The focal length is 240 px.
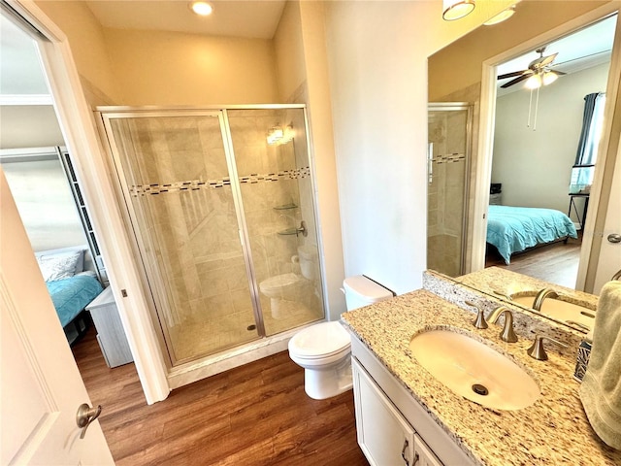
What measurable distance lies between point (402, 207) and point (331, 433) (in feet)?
4.74

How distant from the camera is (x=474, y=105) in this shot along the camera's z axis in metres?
1.03

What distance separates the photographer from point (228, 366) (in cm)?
208

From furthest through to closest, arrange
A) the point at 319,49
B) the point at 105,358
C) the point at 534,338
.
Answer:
the point at 105,358, the point at 319,49, the point at 534,338

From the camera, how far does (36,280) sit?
627 mm

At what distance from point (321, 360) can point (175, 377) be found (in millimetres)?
1255

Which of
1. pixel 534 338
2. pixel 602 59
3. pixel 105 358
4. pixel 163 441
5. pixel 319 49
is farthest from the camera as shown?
pixel 105 358

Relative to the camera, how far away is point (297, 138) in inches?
88.7

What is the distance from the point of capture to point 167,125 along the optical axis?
6.64ft

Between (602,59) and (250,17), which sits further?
(250,17)

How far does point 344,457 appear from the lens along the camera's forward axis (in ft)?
4.41

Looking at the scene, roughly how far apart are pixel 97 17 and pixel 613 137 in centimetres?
313

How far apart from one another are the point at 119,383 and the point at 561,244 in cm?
301

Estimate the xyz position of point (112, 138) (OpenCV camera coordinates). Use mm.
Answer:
(-1353, -645, 1647)

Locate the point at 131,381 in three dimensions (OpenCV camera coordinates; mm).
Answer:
(-1520, 1256, 2051)

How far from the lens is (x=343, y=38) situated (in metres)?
1.65

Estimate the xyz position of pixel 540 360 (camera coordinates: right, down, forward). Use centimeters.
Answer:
(77, 43, 81)

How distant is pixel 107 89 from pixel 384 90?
2089mm

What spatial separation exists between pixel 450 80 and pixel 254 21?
1973mm

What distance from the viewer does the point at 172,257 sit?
2346 mm

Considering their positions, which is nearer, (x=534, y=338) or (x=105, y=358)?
(x=534, y=338)

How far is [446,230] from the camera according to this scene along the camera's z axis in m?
1.25

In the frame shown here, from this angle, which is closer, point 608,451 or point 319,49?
point 608,451
